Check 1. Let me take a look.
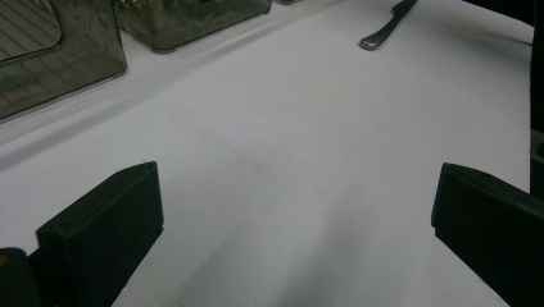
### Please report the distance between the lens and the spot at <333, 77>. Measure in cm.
Close to 23.7 centimeters.

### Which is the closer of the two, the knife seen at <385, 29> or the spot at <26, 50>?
The spot at <26, 50> is closer to the camera.

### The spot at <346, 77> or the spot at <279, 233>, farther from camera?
It's the spot at <346, 77>.

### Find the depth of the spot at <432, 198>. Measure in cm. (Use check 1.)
That's 16.6 centimeters.

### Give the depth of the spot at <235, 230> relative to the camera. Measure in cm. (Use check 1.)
I'd estimate 13.2 centimeters.

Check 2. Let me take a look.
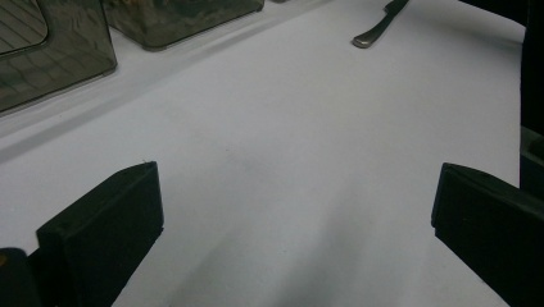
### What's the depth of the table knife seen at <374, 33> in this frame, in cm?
The table knife seen at <374, 33> sits about 30.4 centimeters away.

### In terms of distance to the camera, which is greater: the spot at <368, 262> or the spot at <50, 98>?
the spot at <50, 98>

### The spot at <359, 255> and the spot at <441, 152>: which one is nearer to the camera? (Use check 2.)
That would be the spot at <359, 255>.

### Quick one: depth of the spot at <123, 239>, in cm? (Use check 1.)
That's 6.6 centimeters.

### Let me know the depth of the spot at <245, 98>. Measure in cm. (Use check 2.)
Maybe 19.8 centimeters.

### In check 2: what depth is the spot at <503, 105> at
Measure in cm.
25.8 centimeters or so.

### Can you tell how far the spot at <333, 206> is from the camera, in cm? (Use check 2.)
Around 15.0 centimeters.

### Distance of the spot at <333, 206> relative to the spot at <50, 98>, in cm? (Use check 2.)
Somewhere around 17.7 centimeters.

